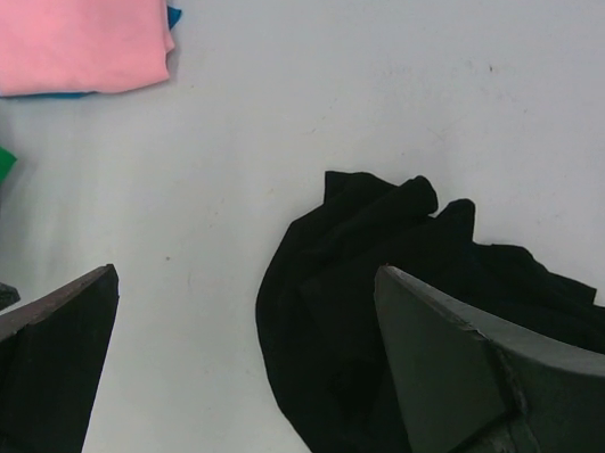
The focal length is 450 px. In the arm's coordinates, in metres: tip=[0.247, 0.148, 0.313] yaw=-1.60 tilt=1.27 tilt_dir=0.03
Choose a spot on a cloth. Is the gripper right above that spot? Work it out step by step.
Cloth: pixel (328, 372)
Spot straight below the gripper: (306, 352)
Error right in the image ≈ 0.018 m
Error up in the image ≈ -0.017 m
Image right, in the arm's axes = (cos(yaw), sin(yaw)) = (cos(-1.60), sin(-1.60)) = (-0.029, -1.000)
Image up, in the arm's axes = (-sin(yaw), cos(yaw)) = (1.000, -0.029)
Move = error right × image right + error up × image up = 0.018 × (-0.029, -1.000) + (-0.017) × (1.000, -0.029) = (-0.018, -0.018) m
Target = tip + move = (0.247, 0.148) + (-0.018, -0.018) = (0.229, 0.130) m
Distance to move = √((-0.018)² + (-0.018)²) = 0.025 m
Lined up (within 0.02 m)? 0.025 ≥ 0.02, so no
